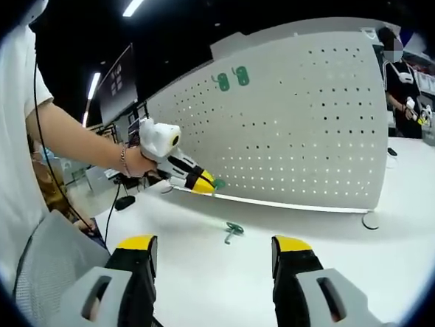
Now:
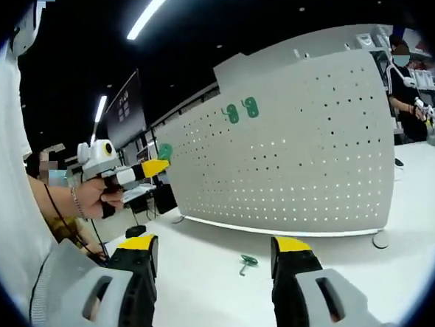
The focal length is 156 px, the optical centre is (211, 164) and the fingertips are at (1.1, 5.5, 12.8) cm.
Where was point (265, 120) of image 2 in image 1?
[256, 89]
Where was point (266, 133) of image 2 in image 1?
[256, 102]
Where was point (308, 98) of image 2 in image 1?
[300, 70]
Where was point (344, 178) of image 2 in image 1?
[335, 152]
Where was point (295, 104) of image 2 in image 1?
[287, 75]
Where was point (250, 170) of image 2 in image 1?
[238, 137]
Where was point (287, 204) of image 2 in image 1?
[275, 174]
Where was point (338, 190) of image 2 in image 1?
[328, 162]
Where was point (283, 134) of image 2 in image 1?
[273, 105]
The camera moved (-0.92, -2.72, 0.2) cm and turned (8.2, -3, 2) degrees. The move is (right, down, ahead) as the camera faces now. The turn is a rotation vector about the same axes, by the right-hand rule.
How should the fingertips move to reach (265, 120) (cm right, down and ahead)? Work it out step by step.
Match in image 1: (256, 89)
Lens distortion: too large to triangulate
Depth by eye ≈ 30.5 cm
Right of the camera ≈ 11.3 cm
Down from the camera ≈ -9.2 cm
From the fingertips = (right, down, depth) − fingertips = (11.3, -9.2, 30.5) − (1.1, 5.5, 12.8) = (10.2, -14.7, 17.7) cm
Between the fingers? no
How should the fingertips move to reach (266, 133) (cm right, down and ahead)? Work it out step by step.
Match in image 1: (256, 102)
Lens distortion: too large to triangulate
Depth by eye ≈ 31.3 cm
Right of the camera ≈ 11.6 cm
Down from the camera ≈ -6.5 cm
From the fingertips = (right, down, depth) − fingertips = (11.6, -6.5, 31.3) − (1.1, 5.5, 12.8) = (10.5, -12.0, 18.5) cm
Between the fingers? no
